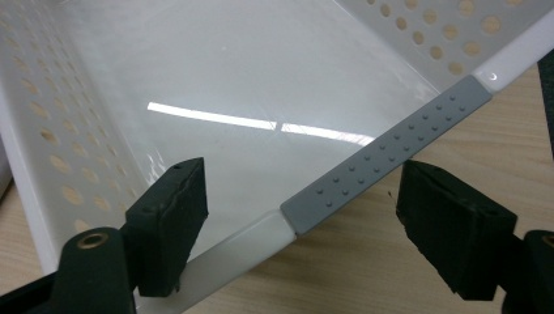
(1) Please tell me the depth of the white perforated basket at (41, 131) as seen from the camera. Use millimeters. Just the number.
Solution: 101
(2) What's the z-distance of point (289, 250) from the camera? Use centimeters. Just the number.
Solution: 15.6
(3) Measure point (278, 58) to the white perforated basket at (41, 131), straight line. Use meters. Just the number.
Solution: 0.151
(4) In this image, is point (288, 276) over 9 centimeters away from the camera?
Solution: yes
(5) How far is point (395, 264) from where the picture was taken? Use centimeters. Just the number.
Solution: 14.8
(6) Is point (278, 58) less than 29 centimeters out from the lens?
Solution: yes
